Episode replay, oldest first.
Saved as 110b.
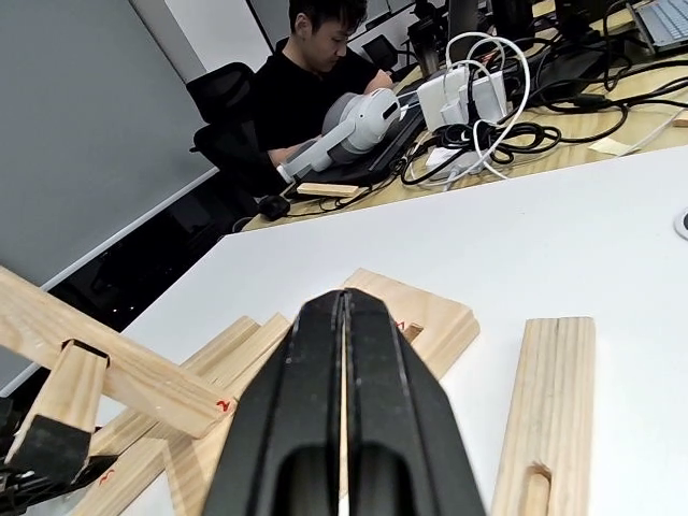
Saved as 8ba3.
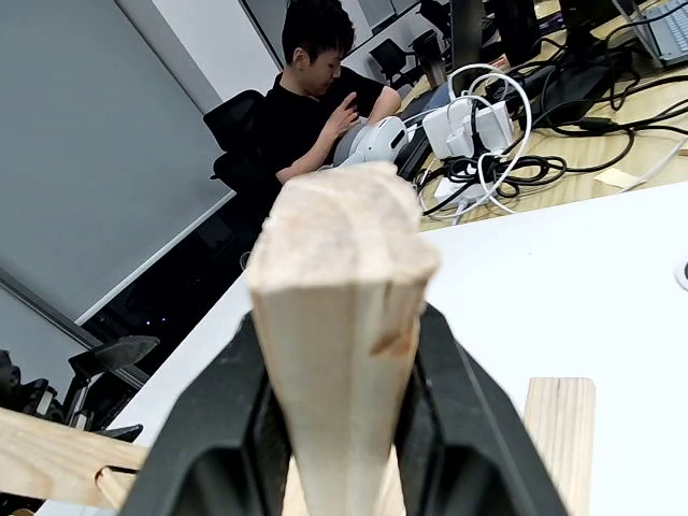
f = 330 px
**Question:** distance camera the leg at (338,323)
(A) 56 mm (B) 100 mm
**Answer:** (A)

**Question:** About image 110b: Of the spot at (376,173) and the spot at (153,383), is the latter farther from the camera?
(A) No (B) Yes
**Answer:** (A)

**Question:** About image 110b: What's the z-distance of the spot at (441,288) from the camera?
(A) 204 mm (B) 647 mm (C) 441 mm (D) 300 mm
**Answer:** (D)

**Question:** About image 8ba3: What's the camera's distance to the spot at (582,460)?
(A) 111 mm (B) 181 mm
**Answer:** (B)

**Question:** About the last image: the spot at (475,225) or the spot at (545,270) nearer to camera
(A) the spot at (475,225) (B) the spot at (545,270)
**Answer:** (B)

